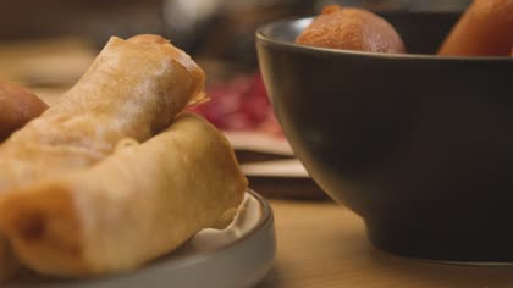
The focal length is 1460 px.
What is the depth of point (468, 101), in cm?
56.1
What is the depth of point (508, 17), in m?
0.629
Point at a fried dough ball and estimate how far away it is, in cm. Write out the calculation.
Position in the image: (352, 32)
Edge pixels: (307, 27), (401, 39)
Apparent span = √((401 − 307)² + (39 − 27)²) = 95 px
Real span ≈ 4.0 cm
Depth = focal length × real span ÷ apparent span = 1460 × 4.0 ÷ 95 = 61.5 cm
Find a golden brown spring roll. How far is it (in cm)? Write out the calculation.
Position in the image: (127, 203)
Edge pixels: (12, 244), (235, 164)
Apparent span = √((235 − 12)² + (244 − 164)²) = 237 px
Real span ≈ 8.3 cm
Depth = focal length × real span ÷ apparent span = 1460 × 8.3 ÷ 237 = 51.1 cm
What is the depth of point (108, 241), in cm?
49.7
